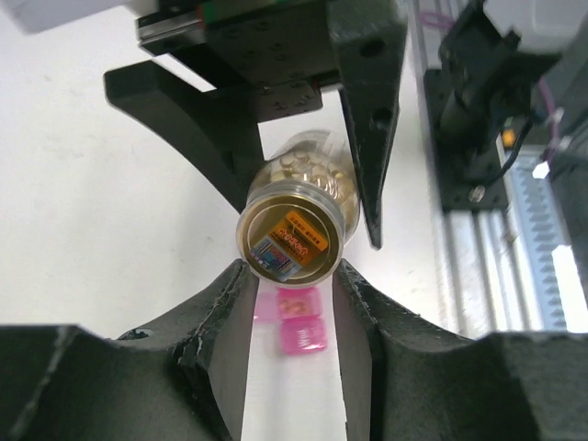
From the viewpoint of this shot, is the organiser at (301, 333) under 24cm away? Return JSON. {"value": false}
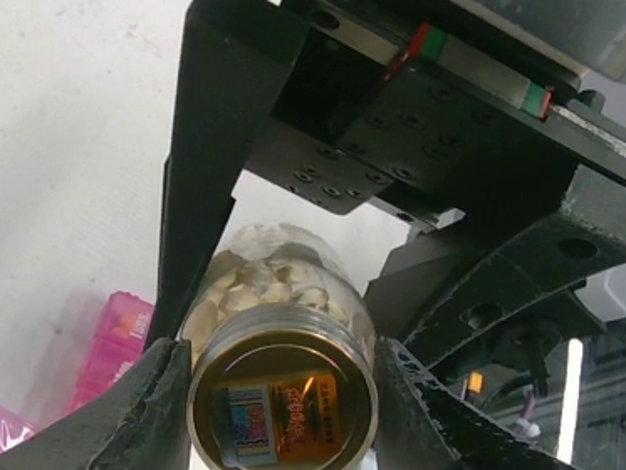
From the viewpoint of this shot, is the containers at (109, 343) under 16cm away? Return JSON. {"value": false}
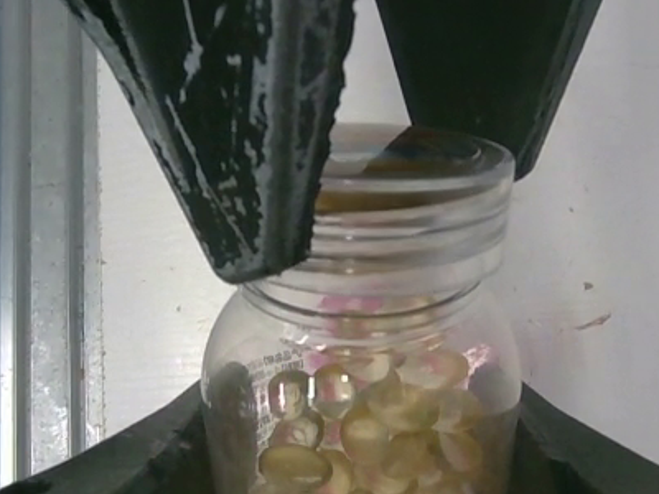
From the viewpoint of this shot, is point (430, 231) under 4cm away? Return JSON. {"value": false}
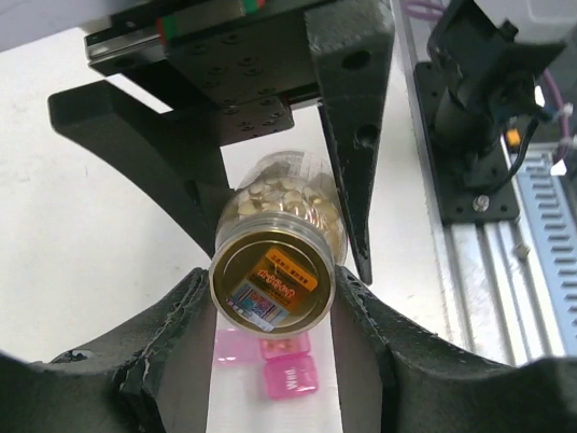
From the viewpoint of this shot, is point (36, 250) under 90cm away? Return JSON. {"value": true}
